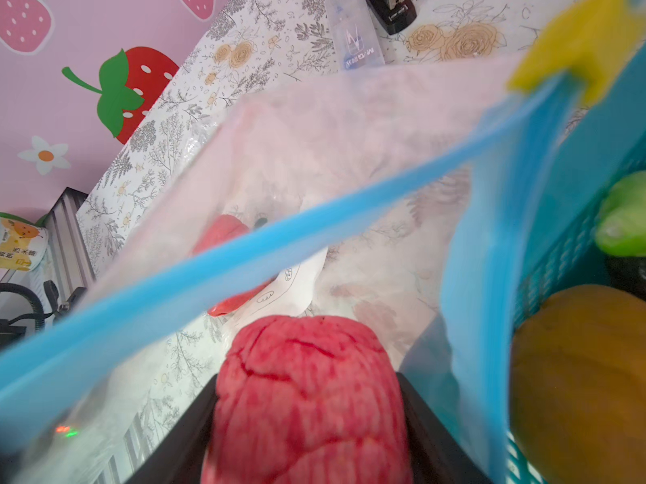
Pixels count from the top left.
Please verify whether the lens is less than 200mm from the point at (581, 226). yes
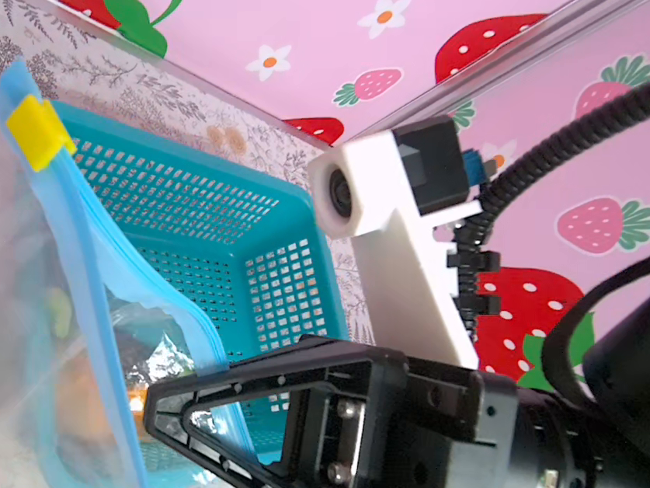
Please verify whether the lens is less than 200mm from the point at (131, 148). no
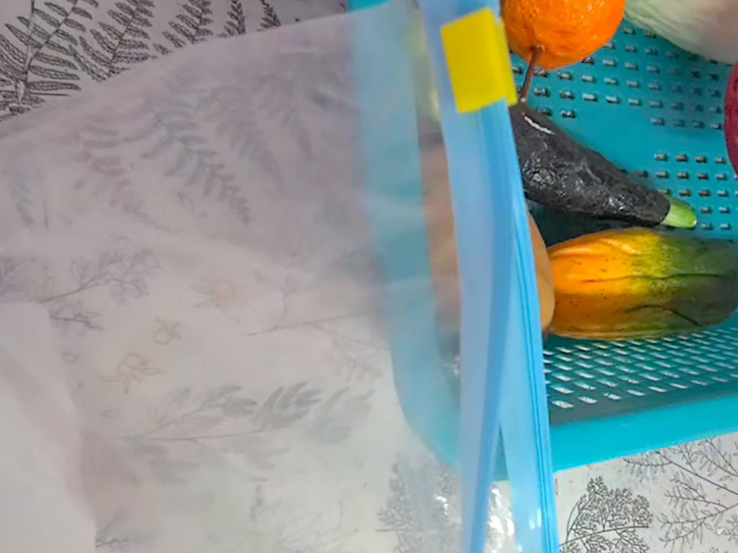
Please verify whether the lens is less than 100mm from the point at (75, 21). no
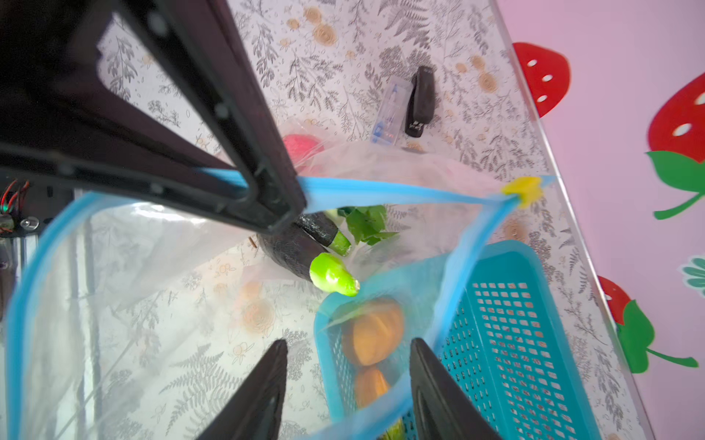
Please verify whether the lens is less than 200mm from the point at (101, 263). no
